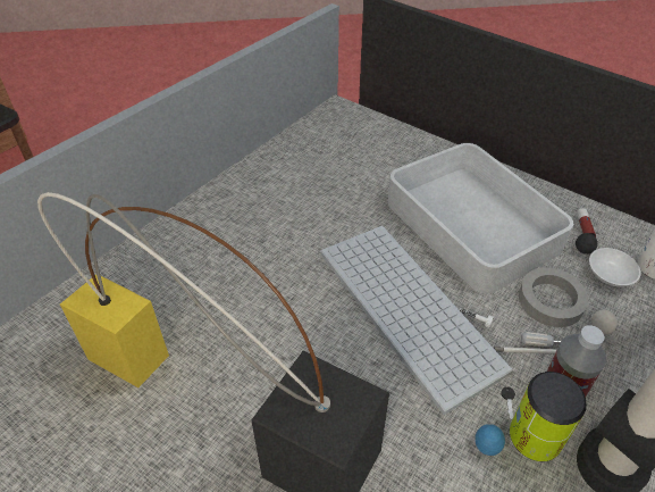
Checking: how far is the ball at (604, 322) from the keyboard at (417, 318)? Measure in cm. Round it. roughly 30 centimeters
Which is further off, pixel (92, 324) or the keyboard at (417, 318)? the keyboard at (417, 318)
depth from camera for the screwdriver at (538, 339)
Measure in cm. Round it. roughly 86 centimeters
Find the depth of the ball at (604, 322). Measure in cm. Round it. roughly 86 centimeters
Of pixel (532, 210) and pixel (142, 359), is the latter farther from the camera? no
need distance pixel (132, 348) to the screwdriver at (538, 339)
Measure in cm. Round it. roughly 59 centimeters
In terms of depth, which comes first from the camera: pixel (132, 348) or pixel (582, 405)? pixel (582, 405)
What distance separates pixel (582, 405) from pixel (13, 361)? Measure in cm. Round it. roughly 78 centimeters
